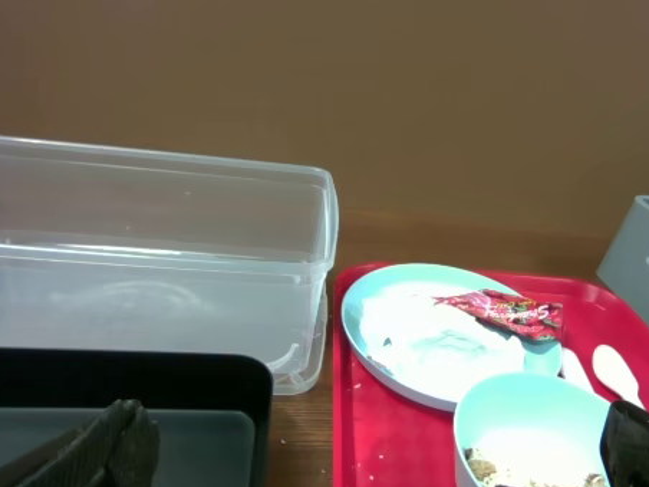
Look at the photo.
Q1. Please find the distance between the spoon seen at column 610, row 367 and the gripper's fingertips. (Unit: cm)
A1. 35.2 centimeters

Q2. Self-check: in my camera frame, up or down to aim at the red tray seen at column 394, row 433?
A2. down

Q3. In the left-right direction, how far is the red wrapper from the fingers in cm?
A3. right by 13.3 centimeters

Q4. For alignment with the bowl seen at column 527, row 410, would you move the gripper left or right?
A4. right

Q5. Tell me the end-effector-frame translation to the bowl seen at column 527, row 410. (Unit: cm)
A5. right by 9.9 centimeters, down by 15.4 centimeters, forward by 16.4 centimeters

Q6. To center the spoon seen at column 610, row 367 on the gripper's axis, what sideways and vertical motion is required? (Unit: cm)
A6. right by 19.2 centimeters, down by 17.7 centimeters

